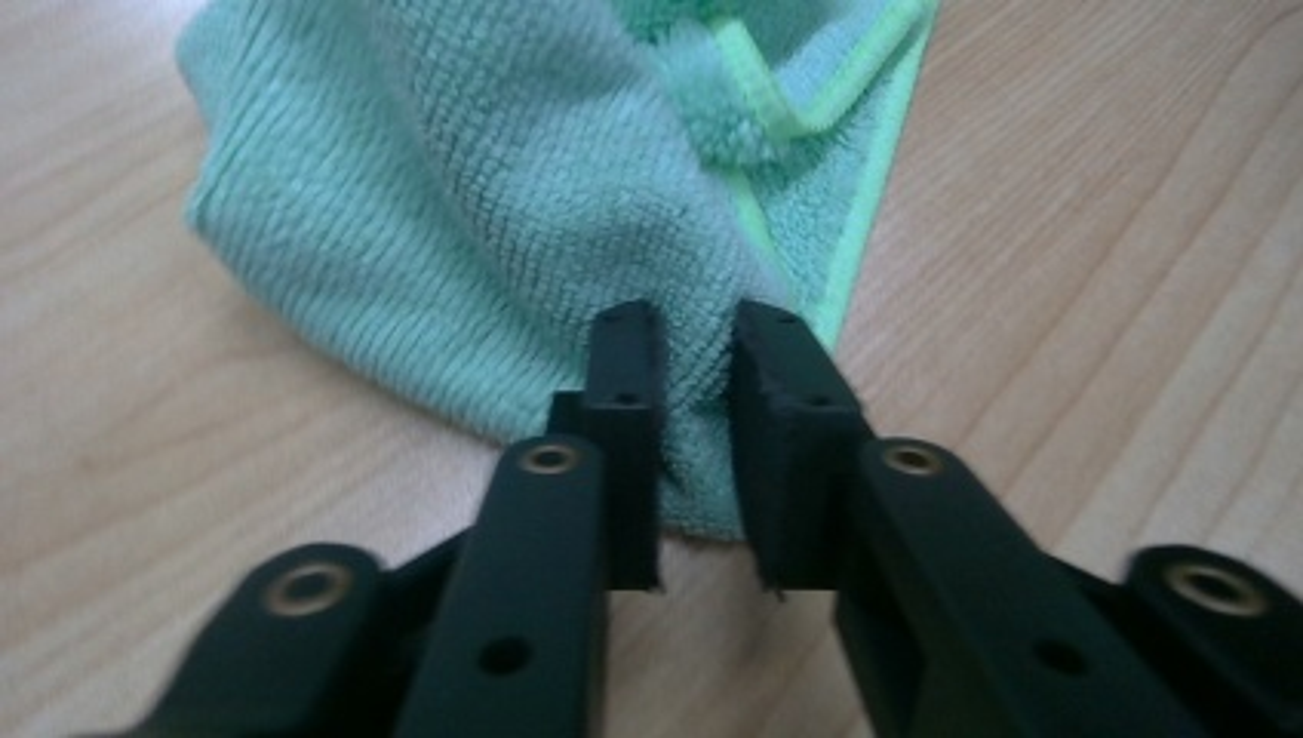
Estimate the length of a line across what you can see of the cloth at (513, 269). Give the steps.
Real size ≈ 10.4 cm
Edge pixels: (232, 269), (855, 269)
Apparent size = 855 - 232 = 623 px
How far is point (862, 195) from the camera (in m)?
0.130
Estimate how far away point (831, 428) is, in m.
0.076
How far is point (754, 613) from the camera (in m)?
0.103
